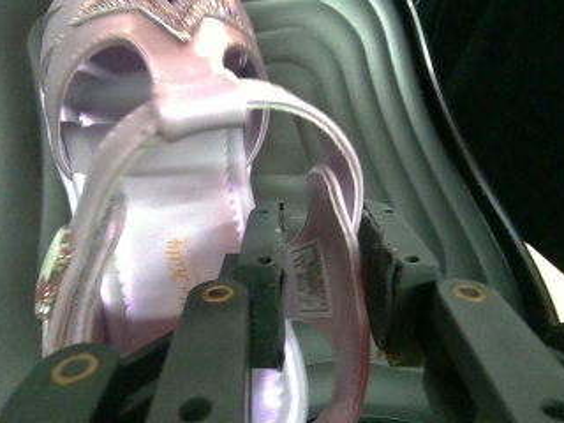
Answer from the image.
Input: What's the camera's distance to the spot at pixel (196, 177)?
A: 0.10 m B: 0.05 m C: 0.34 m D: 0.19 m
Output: A
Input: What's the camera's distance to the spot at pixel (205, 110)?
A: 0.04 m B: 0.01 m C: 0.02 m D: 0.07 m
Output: D
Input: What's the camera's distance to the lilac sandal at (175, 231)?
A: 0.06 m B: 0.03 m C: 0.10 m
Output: C
